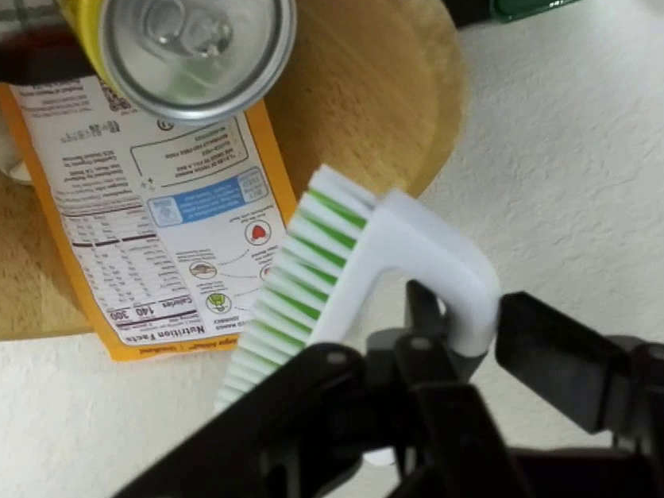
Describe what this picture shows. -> A black robotic gripper holds a white-handled scrubbing brush over a pale surface, beside a round wooden board with a food packet and a drink can on it.
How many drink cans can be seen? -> There is one drink can.
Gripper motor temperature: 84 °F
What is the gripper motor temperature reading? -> 84 °F
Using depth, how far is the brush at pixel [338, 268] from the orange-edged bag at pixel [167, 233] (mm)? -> About 167 mm.
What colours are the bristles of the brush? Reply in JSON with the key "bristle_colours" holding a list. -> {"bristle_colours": ["white", "green"]}
